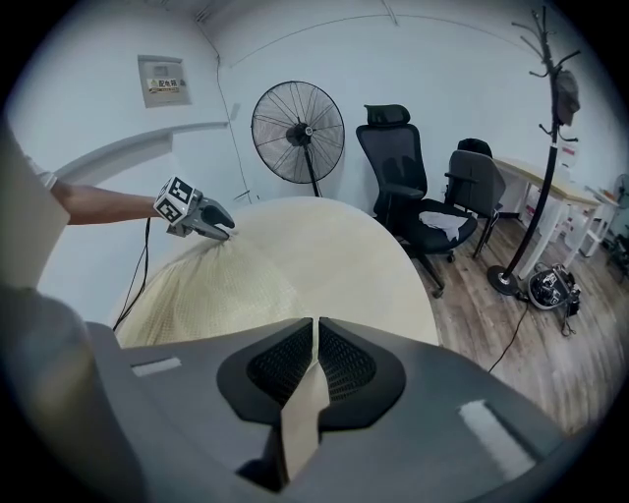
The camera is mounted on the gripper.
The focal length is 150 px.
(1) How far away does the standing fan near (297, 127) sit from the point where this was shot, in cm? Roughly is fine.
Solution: I'd estimate 92 cm.
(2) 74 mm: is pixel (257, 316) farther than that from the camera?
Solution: Yes.
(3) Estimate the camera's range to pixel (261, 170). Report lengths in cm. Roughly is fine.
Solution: Depth: 144 cm.
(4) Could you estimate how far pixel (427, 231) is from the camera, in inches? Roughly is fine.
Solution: Looks like 26 in.
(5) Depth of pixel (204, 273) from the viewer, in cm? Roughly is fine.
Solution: 28 cm or so.
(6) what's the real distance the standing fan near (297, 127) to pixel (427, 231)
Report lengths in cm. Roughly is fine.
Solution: Close to 110 cm.
